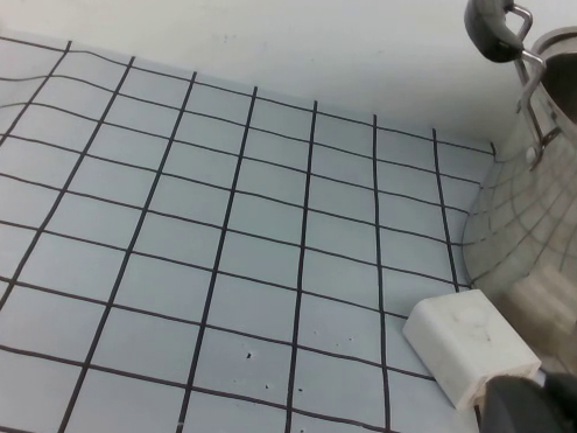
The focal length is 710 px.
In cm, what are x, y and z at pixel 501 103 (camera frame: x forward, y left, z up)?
(65.1, -19.0, 10.1)

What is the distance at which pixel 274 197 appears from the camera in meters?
0.53

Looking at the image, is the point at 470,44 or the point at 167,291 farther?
the point at 470,44

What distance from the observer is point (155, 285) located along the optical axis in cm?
42.8

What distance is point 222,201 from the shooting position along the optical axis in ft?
1.67

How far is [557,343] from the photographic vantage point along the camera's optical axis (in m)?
0.46

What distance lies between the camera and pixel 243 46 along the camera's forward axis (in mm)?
610

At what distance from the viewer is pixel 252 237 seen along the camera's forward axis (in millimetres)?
486

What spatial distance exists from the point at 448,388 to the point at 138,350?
7.08 inches

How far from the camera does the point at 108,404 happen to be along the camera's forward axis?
356 millimetres

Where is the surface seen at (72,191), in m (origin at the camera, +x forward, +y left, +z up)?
(0.474, 0.145, 0.016)

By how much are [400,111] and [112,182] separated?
28.7cm

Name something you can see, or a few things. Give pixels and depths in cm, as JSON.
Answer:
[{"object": "white block", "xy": [468, 344], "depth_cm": 40.9}]

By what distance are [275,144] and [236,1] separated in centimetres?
11.9

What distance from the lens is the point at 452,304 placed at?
0.43 meters

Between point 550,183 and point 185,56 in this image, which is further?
point 185,56

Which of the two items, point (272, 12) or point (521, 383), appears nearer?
point (521, 383)

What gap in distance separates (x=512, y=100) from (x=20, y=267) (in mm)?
450
